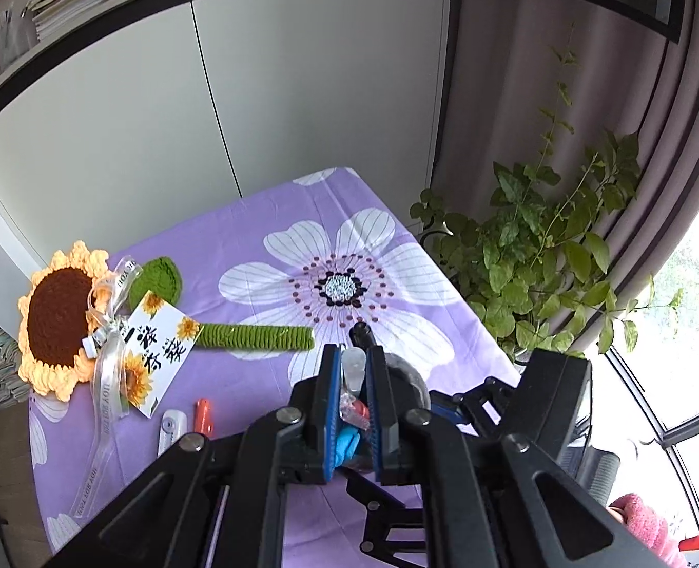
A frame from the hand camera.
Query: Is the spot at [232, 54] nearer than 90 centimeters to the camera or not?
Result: yes
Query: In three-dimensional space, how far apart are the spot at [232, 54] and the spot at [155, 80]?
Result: ~14.2 centimeters
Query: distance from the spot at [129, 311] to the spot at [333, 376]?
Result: ~30.1 centimeters
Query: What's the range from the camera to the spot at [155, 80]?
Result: ~37.7 centimeters
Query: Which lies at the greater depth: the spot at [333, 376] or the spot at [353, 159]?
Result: the spot at [353, 159]
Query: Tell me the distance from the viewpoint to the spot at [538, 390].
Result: ~10.0 centimeters
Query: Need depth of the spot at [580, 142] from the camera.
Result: ~42.6 centimeters
